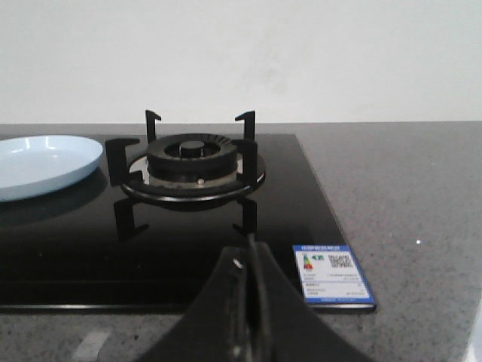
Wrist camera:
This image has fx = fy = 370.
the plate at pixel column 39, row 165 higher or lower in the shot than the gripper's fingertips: higher
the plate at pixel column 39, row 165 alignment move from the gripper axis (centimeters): left: 26.2 and down: 9.0
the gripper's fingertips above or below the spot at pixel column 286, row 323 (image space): above
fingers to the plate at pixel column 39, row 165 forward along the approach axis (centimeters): 35.4
